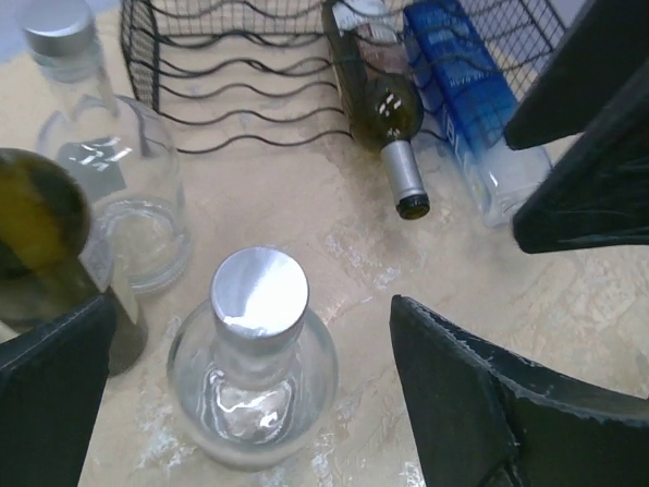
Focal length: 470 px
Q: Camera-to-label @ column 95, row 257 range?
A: Approximately 24.2 centimeters.
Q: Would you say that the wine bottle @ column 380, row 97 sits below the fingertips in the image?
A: No.
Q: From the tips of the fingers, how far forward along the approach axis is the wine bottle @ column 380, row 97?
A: Approximately 30.5 centimeters.
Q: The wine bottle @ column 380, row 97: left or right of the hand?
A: Right.
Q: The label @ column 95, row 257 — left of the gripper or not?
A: Yes.
